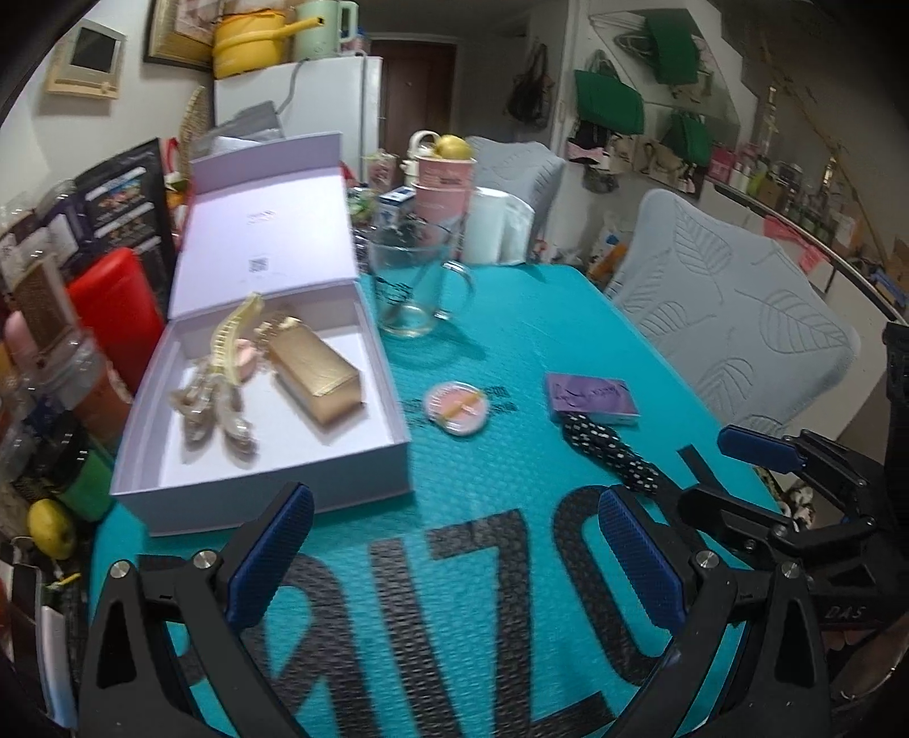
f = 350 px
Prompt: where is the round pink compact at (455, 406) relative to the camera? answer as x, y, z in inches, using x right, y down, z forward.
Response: 0.1, 0.7, 11.5

